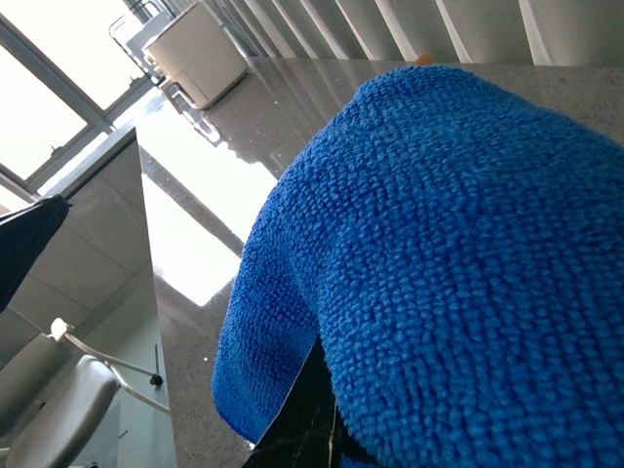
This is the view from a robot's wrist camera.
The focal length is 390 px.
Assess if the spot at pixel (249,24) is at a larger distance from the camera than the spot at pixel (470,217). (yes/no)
yes

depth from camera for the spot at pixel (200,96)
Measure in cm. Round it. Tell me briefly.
Its depth is about 118 cm.

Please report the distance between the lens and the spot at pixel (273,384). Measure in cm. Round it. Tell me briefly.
The camera is 11 cm from the spot at pixel (273,384).

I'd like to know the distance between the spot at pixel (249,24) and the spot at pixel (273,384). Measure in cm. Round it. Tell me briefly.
Around 130 cm, point to point.

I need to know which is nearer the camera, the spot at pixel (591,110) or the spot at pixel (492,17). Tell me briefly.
That would be the spot at pixel (591,110).

